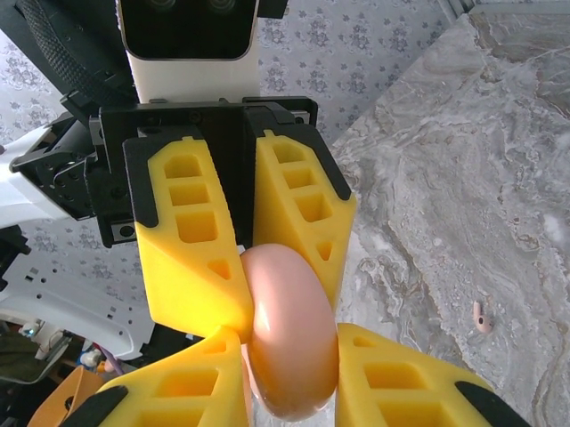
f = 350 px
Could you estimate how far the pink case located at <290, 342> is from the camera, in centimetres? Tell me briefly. About 7.9 centimetres from the camera.
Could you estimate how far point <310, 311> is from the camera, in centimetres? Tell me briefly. About 8.2 centimetres from the camera.
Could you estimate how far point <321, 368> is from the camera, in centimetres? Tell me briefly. About 8.0 centimetres from the camera.
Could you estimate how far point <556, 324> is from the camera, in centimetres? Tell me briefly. About 29.1 centimetres from the camera.
